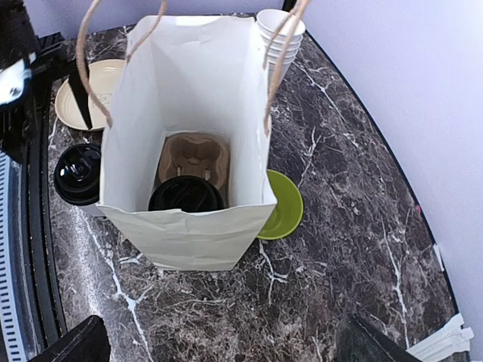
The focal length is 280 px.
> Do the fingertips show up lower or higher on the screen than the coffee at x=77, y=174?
Lower.
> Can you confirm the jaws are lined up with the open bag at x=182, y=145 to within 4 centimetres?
No.
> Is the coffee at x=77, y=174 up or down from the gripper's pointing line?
down
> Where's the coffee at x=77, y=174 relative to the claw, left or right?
left
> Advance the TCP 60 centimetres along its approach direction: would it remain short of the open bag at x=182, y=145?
No.
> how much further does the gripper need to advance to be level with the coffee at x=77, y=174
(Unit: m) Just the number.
0.233
